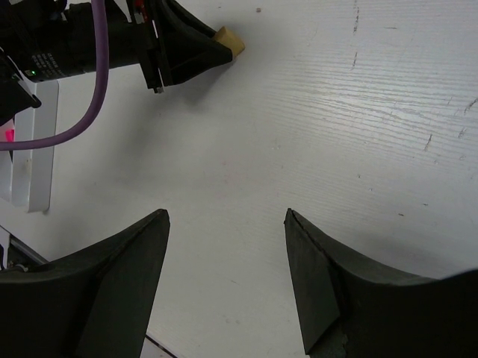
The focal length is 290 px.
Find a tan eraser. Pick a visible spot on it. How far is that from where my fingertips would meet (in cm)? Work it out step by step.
Where the fingertips would meet: pixel (226, 216), depth ≈ 14.9 cm
Tan eraser: pixel (225, 36), depth ≈ 32.2 cm
Forward = object depth - fingertip depth = 32.2 - 14.9 = 17.3 cm
Right of the fingertips ≈ -0.9 cm
Down from the fingertips ≈ -17.9 cm
Straight-line distance = sqrt(forward^2 + right^2 + down^2) = sqrt(17.3^2 + (-0.9)^2 + (-17.9)^2) = 24.9 cm
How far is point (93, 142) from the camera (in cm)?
49.7
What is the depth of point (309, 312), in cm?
10.2
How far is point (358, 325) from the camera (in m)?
0.062
